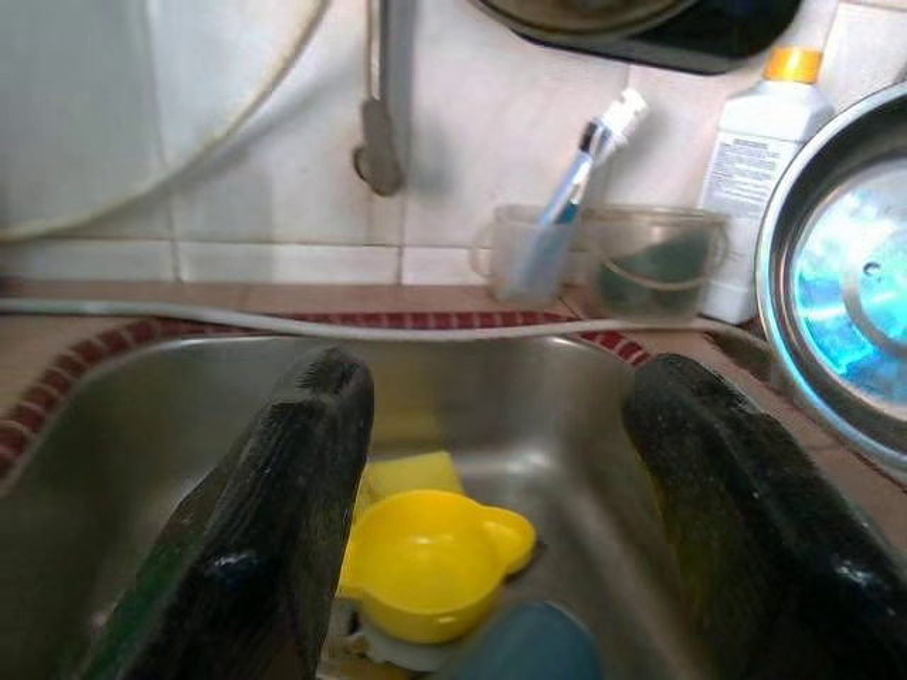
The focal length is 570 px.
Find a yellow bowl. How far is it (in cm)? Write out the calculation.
Position in the image: (430, 556)
Opposite edges: (408, 641), (457, 494)
Span in the image = √((457 - 408)² + (641 - 494)²) = 155 px
Actual span ≈ 10.5 cm
Distance = focal length × actual span / span in the image = 570 × 10.5 / 155 = 38.6 cm
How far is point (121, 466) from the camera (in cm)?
38.4
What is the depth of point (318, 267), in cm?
49.9
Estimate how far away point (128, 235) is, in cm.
45.2
